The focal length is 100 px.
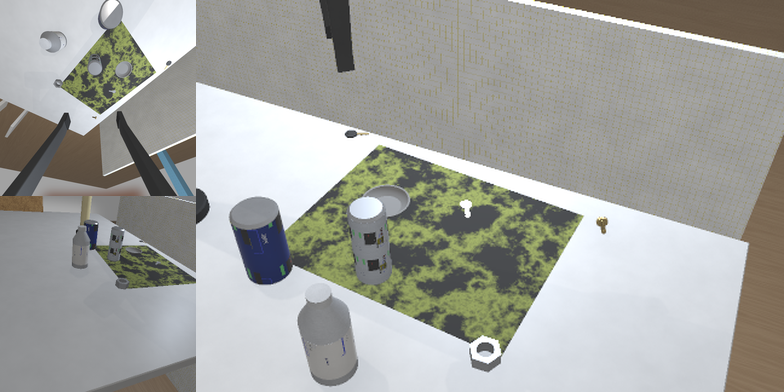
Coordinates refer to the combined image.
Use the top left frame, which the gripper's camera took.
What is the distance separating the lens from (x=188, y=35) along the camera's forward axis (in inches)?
16.06

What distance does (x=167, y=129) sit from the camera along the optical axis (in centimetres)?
52.2

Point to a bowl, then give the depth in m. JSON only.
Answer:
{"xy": [123, 69], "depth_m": 0.477}

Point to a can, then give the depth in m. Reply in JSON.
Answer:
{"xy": [94, 65], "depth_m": 0.332}

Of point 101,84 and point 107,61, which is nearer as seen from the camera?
point 107,61

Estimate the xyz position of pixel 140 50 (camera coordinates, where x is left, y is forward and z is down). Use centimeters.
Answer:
(-19.3, 43.4, -21.7)

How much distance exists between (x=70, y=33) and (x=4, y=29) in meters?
0.26

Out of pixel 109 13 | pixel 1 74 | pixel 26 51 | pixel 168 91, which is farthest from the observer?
pixel 168 91

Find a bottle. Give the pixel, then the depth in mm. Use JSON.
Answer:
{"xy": [52, 41], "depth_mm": 297}

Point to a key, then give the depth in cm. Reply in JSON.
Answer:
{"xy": [112, 91], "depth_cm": 54.9}

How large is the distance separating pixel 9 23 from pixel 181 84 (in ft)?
2.97

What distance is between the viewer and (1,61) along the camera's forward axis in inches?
17.26

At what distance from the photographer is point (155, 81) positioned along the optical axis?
767mm

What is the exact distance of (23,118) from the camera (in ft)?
5.99

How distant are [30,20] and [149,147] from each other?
0.81 metres

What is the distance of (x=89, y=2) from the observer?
340 mm

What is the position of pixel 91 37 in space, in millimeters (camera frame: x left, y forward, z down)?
(28, 399, -252)

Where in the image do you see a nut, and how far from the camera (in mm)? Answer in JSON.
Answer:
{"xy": [56, 84], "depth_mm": 504}

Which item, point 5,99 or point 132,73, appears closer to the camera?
point 132,73

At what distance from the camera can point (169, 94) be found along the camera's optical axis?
0.62m

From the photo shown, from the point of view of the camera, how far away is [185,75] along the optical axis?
60.5cm

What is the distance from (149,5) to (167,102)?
509mm
